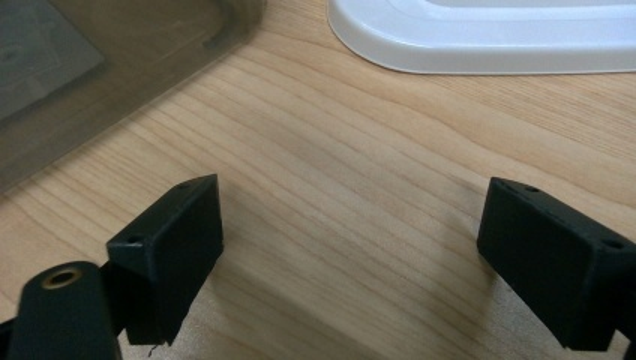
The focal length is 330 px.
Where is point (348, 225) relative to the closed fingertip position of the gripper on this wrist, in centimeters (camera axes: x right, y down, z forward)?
(0.1, 0.6, -0.9)

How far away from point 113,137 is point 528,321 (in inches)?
5.84

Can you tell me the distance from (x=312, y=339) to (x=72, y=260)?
7.7cm

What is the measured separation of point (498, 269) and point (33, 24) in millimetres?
213

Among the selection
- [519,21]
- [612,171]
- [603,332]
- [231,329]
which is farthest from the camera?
[519,21]

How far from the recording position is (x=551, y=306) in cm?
6.7

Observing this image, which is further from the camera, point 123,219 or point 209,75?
point 209,75

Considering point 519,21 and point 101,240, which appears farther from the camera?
point 519,21

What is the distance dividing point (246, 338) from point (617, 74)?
0.173 m

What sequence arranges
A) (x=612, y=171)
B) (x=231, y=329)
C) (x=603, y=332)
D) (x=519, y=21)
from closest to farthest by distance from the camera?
(x=603, y=332) → (x=231, y=329) → (x=612, y=171) → (x=519, y=21)

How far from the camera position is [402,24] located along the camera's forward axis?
0.132 metres

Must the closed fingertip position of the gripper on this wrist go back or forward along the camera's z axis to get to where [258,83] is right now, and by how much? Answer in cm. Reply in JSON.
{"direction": "forward", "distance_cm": 1.9}

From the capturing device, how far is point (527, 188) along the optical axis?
0.262 feet

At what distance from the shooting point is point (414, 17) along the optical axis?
0.134 m

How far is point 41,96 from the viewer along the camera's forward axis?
130 mm

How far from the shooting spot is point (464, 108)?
12.5 cm

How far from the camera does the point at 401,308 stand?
0.092m

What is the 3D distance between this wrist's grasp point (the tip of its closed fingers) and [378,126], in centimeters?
3.3

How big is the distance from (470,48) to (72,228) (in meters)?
0.155

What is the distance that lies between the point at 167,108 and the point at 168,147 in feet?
0.061

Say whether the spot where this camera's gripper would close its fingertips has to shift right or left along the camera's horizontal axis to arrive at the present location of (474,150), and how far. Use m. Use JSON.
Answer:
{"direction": "right", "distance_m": 0.048}

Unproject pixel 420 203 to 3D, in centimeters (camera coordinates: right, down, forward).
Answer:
(3.4, 0.7, 10.7)

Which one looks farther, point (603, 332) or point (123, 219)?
point (123, 219)

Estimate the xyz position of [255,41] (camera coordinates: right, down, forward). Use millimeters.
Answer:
(-27, -62, 143)

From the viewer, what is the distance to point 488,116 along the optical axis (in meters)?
0.123

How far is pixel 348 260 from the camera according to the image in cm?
9.8

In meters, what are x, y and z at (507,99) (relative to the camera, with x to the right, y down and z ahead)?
(0.075, -0.032, 0.127)
